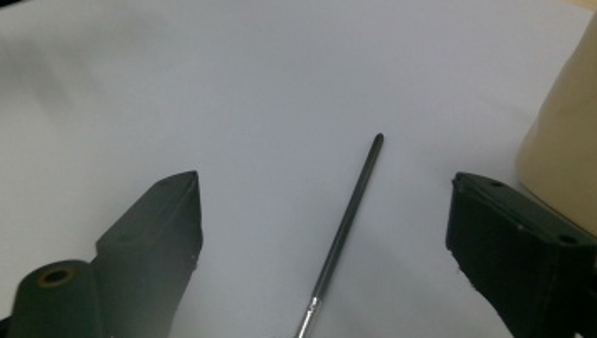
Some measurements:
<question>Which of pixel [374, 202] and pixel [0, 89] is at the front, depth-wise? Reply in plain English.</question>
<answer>Between pixel [0, 89] and pixel [374, 202], the nearer to the camera turns out to be pixel [374, 202].</answer>
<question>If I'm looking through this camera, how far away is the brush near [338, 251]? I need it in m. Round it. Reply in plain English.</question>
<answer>From where the picture was taken, the brush near [338, 251] is about 0.19 m away.</answer>
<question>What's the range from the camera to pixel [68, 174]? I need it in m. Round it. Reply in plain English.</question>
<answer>Pixel [68, 174] lies at roughly 0.24 m from the camera.</answer>
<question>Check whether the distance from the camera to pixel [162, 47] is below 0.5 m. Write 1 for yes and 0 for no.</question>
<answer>1</answer>
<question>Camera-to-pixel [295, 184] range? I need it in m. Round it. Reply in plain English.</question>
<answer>From the lens, pixel [295, 184] is about 0.22 m away.</answer>
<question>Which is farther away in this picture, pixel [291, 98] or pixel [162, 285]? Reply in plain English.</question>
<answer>Of pixel [291, 98] and pixel [162, 285], the more distant from the viewpoint is pixel [291, 98].</answer>
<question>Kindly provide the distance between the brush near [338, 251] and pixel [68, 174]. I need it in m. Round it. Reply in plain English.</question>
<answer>The vector from the brush near [338, 251] to pixel [68, 174] has a length of 0.19 m.</answer>
